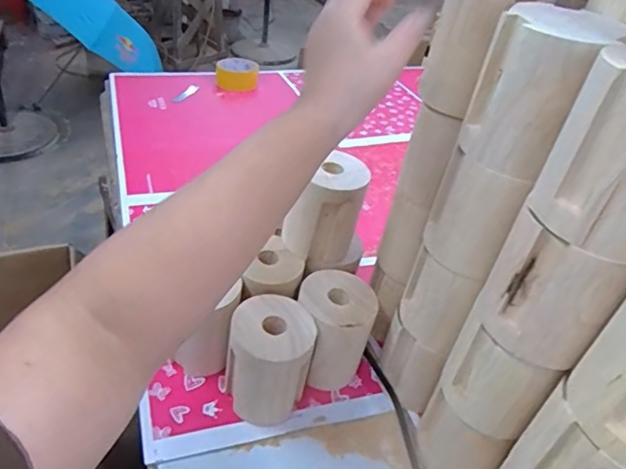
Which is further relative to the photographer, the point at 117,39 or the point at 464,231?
the point at 117,39

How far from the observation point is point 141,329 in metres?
0.26

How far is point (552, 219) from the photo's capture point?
0.32 m

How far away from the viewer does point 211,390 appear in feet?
1.73

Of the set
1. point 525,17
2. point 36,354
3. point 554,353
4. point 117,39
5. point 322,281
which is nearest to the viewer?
point 36,354

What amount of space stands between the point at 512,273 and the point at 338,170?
0.747ft

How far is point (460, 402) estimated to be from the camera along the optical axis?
43.9 centimetres

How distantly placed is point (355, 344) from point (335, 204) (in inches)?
5.54

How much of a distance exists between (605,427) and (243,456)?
11.87 inches

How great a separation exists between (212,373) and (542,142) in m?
0.39

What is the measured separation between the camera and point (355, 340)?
1.689 feet

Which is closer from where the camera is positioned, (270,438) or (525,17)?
(525,17)

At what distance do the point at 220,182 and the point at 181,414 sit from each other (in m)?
0.30

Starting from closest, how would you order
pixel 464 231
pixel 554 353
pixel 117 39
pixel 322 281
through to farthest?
pixel 554 353, pixel 464 231, pixel 322 281, pixel 117 39

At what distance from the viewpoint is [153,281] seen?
26.9cm

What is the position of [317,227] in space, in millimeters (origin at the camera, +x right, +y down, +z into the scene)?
(4, -8, 536)

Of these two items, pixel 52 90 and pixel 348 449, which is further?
pixel 52 90

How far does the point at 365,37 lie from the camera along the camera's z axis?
0.33 meters

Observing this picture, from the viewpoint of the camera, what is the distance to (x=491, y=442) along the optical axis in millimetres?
444

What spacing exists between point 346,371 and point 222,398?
13.2 cm

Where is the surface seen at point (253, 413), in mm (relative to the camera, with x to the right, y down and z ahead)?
(-59, 172, 501)

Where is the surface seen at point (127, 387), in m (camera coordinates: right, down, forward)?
(-0.096, 0.078, 0.259)

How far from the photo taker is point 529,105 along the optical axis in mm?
333
